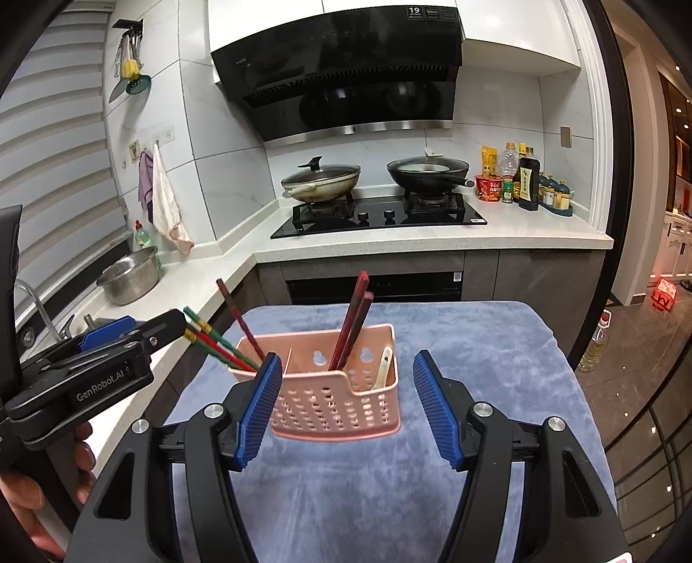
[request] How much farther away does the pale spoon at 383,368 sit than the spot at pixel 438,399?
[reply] 225 millimeters
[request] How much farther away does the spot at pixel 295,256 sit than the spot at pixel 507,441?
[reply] 769 millimeters
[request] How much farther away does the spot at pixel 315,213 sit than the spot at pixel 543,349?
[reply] 658 millimeters
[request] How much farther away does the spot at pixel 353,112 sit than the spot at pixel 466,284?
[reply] 152 millimeters
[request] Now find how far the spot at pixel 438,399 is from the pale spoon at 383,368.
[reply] 232 millimeters
